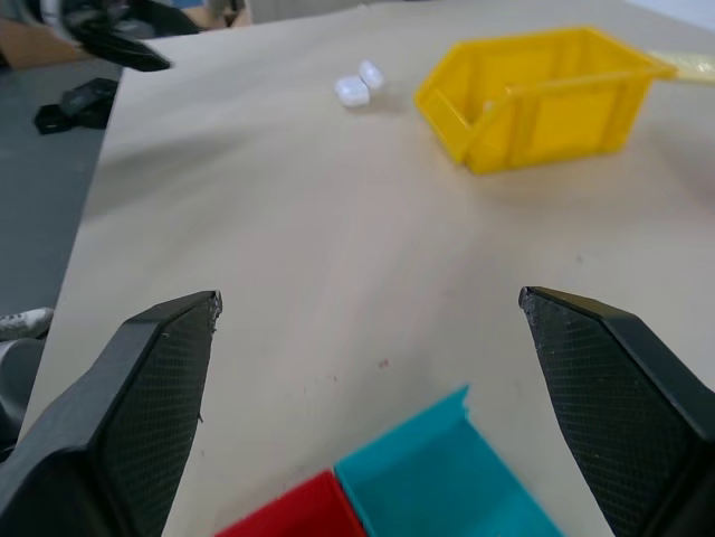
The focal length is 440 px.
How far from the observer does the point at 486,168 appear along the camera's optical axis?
0.37 meters

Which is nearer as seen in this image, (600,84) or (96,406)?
(96,406)

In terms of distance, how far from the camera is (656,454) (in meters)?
0.06

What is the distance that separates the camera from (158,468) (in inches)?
2.66

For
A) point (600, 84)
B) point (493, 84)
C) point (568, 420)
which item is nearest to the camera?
point (568, 420)

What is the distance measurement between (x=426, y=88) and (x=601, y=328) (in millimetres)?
389

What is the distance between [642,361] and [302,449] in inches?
7.13

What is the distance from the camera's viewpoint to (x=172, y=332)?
7.5 centimetres

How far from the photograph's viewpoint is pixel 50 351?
0.27m

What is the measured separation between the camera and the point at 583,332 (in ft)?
0.26

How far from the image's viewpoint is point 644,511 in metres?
0.06

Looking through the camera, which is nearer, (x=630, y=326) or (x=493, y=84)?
(x=630, y=326)

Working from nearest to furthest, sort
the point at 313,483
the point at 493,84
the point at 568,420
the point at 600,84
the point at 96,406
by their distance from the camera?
the point at 96,406
the point at 568,420
the point at 313,483
the point at 600,84
the point at 493,84

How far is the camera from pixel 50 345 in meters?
0.28

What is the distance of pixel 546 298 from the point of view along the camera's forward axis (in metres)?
0.09

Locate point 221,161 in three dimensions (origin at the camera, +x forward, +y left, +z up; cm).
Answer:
(42.4, 12.4, 10.0)

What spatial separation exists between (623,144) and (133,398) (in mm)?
452

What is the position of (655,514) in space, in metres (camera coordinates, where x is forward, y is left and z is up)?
(0.062, -0.043, -0.035)

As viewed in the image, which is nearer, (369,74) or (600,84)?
(600,84)

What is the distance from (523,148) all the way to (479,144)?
0.135 feet

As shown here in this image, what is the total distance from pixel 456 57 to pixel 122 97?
0.41 m

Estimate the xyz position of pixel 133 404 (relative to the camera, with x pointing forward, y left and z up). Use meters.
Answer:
(0.061, 0.030, -0.019)
